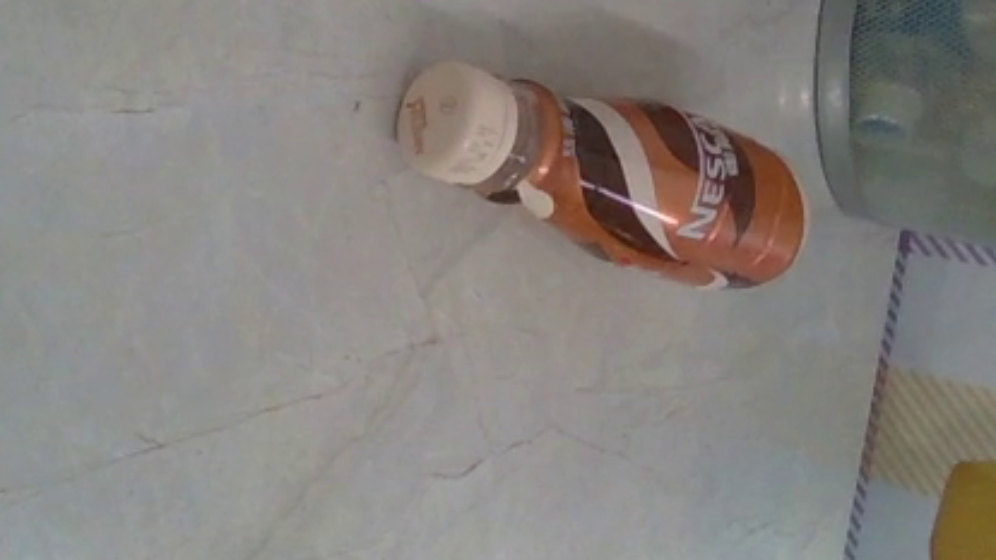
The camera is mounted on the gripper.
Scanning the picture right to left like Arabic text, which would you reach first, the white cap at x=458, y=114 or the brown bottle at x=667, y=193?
The brown bottle
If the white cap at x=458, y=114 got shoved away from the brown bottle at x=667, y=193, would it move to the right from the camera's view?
No
